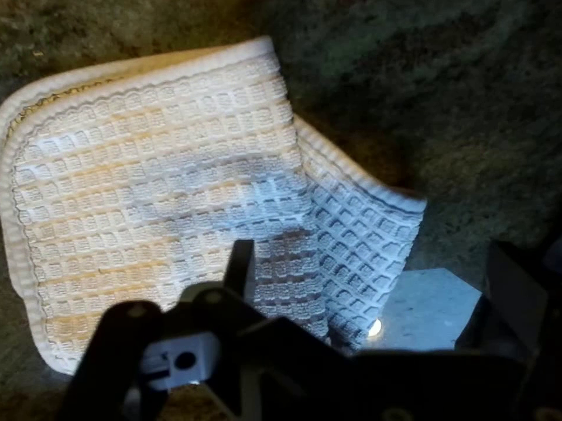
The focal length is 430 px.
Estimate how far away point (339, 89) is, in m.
0.267
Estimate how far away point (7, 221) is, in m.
0.286
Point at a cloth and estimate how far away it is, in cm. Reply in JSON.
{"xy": [160, 199], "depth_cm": 27.2}
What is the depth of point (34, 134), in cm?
27.6
